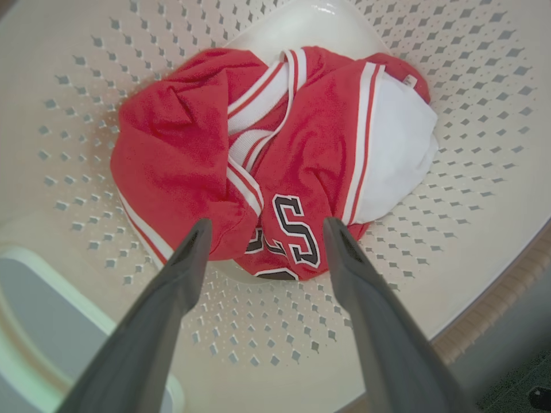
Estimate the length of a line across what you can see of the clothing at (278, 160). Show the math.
Real size: about 22.9 cm
Endpoints: (116, 145), (424, 175)
Apparent size = sqrt((424 - 116)^2 + (175 - 145)^2) = 309 px
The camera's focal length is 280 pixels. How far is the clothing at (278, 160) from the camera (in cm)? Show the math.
Distance from the camera = focal length * real size / apparent size = 280 * 22.9 / 309 = 20.8 cm
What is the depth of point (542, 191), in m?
0.156
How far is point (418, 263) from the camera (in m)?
0.194
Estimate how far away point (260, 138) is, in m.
0.215
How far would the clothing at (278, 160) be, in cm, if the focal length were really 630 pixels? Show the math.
Distance from the camera = focal length * real size / apparent size = 630 * 22.9 / 309 = 46.7 cm
